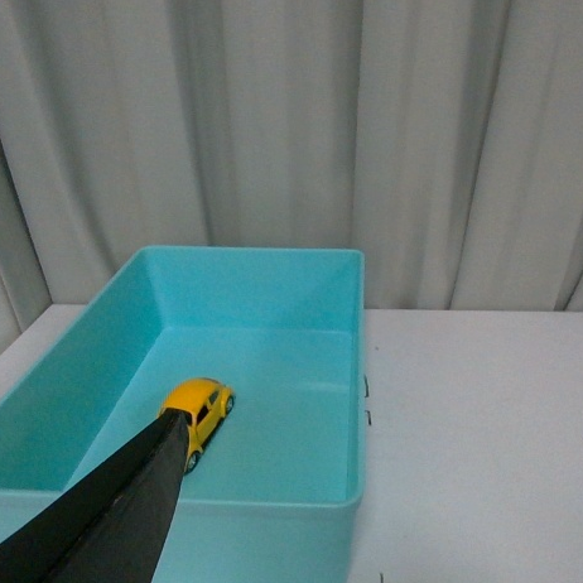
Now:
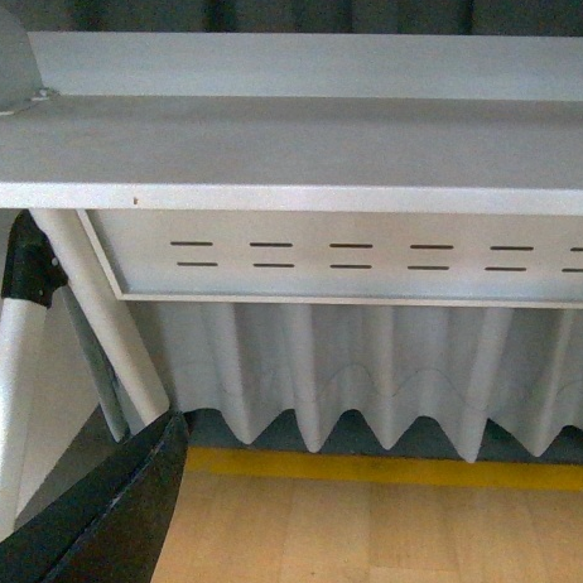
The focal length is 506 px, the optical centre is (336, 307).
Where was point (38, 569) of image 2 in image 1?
on the gripper
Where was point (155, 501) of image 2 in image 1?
on the gripper
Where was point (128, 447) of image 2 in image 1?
on the gripper
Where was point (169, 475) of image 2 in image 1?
on the gripper
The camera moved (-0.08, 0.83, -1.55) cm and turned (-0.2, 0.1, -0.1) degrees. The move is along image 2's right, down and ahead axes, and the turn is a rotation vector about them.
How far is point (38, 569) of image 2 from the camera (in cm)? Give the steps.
Same point in image 1: it moves with the camera, so can't triangulate
Estimated depth ≈ 6.2 cm
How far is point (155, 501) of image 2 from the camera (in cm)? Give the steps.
Same point in image 1: it moves with the camera, so can't triangulate
Estimated depth ≈ 8.6 cm
